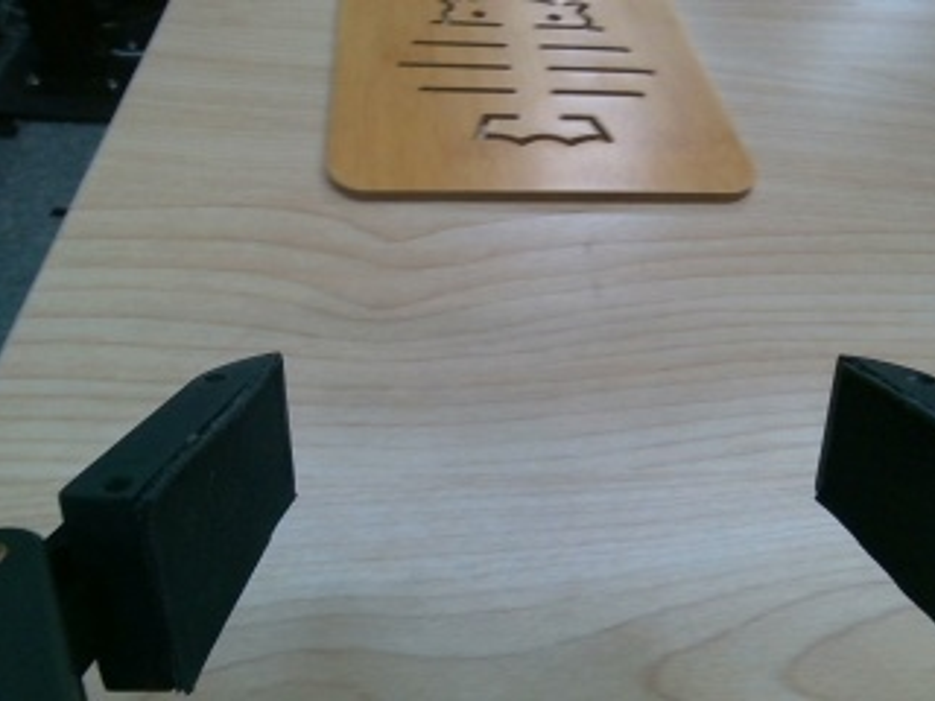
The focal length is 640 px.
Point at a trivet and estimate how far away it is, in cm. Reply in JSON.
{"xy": [539, 100], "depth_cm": 22.4}
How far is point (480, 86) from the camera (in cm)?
22.6
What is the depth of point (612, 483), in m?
0.148
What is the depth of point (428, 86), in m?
0.224
